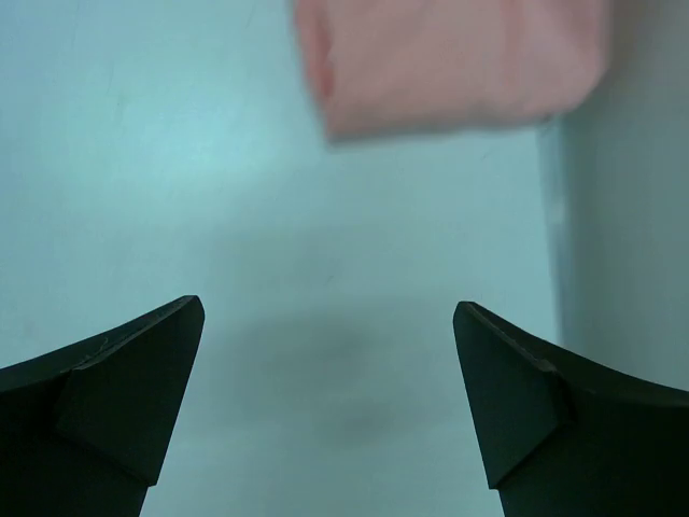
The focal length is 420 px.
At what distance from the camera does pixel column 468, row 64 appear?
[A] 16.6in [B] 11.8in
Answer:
[B]
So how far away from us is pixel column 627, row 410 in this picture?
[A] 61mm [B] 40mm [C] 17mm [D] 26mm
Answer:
[A]
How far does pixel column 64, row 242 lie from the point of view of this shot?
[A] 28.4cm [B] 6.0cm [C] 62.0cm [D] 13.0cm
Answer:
[A]
